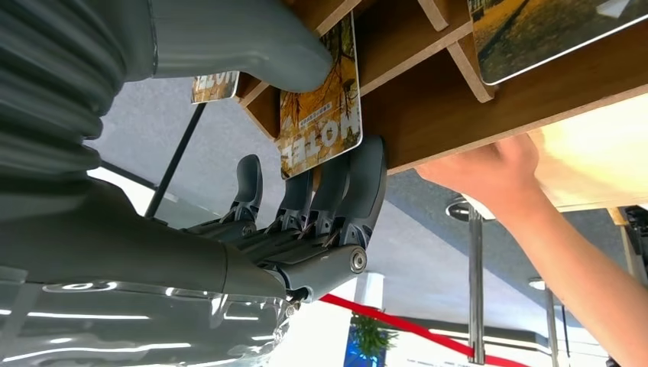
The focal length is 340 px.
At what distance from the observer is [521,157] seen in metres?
0.328

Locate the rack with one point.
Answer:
(458, 115)

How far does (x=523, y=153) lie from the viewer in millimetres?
326

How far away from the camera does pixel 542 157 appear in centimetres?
37.5
